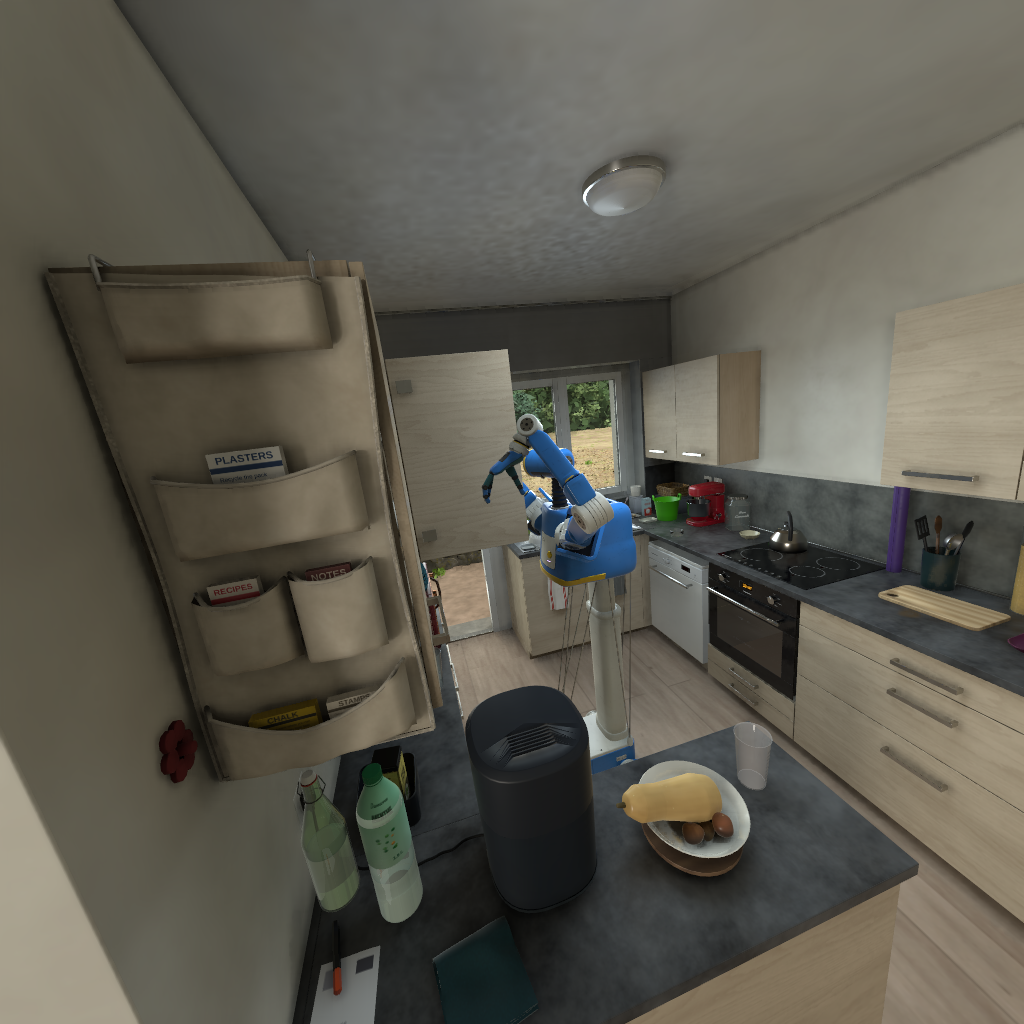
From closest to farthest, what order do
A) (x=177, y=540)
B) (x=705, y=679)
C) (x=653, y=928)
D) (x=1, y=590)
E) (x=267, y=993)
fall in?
1. (x=1, y=590)
2. (x=177, y=540)
3. (x=267, y=993)
4. (x=653, y=928)
5. (x=705, y=679)

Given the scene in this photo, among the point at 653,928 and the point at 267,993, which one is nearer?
the point at 267,993

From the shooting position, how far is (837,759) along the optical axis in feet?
6.201

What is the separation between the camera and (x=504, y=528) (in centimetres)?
153.0

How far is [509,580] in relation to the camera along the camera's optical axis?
3.481m

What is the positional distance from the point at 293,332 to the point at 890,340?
258.9cm

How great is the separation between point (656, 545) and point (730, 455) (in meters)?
0.808

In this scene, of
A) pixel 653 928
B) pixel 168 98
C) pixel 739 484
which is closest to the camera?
pixel 653 928

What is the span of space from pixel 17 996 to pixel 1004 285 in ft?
9.628

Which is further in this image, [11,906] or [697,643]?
[697,643]

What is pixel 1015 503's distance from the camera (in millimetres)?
1616

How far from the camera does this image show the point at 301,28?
80.9 centimetres

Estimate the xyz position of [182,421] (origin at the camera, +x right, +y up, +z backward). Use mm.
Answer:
(-418, 115, -515)

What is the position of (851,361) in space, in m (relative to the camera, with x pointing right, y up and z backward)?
(1.766, 0.783, -2.112)

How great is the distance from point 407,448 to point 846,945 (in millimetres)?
1633

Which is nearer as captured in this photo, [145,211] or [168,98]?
[145,211]

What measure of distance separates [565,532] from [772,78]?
4.566 feet

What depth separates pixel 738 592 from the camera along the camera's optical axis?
2.318 m

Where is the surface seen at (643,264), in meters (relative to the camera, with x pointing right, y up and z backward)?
(0.800, 1.506, -2.471)

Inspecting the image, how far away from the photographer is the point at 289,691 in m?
0.615

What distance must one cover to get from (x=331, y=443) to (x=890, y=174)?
100.14 inches

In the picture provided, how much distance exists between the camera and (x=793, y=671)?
2.046 metres

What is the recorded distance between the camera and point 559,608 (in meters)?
3.047
